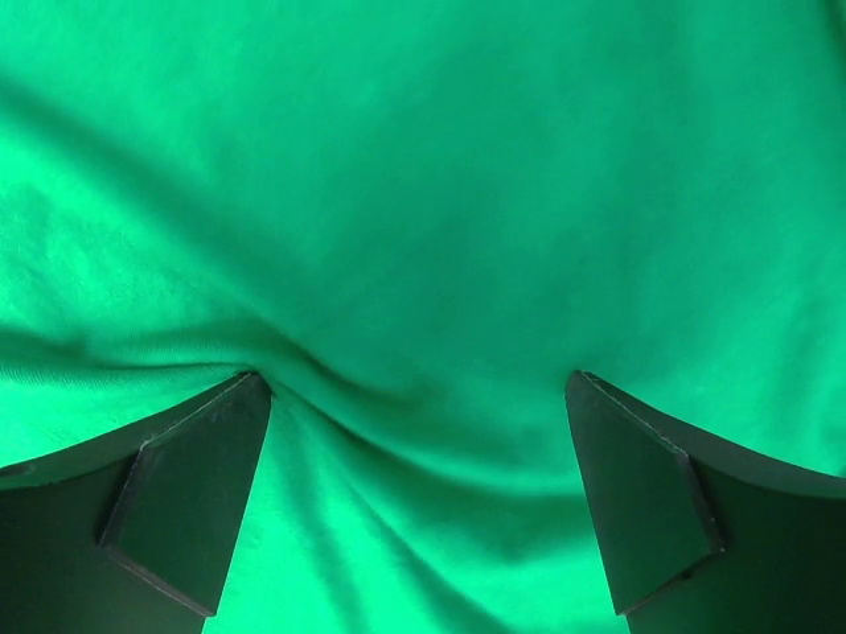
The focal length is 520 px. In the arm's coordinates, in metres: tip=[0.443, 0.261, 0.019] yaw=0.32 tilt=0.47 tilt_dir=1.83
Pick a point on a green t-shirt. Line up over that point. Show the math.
Green t-shirt: at (413, 210)
Where the gripper would land: (415, 378)
Offset right in the picture ≈ 0.000 m
Offset up in the picture ≈ 0.050 m
Picture right, in the arm's axes = (cos(yaw), sin(yaw)) = (cos(0.32), sin(0.32)) = (0.949, 0.315)
Picture up, in the arm's axes = (-sin(yaw), cos(yaw)) = (-0.315, 0.949)
Move = offset right × picture right + offset up × picture up = 0.000 × (0.949, 0.315) + 0.050 × (-0.315, 0.949) = (-0.016, 0.047) m
Goal = tip + move = (0.443, 0.261) + (-0.016, 0.047) = (0.427, 0.308) m
Distance to move = √((-0.016)² + 0.047²) = 0.050 m
Lined up before moving (within 0.02 m)? 0.050 ≥ 0.02, so no
